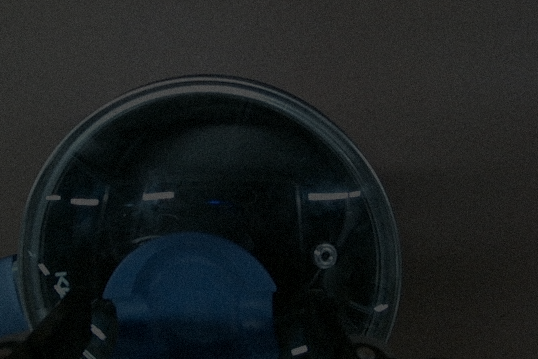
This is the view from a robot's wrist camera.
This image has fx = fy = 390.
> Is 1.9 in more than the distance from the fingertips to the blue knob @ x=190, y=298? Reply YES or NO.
YES.
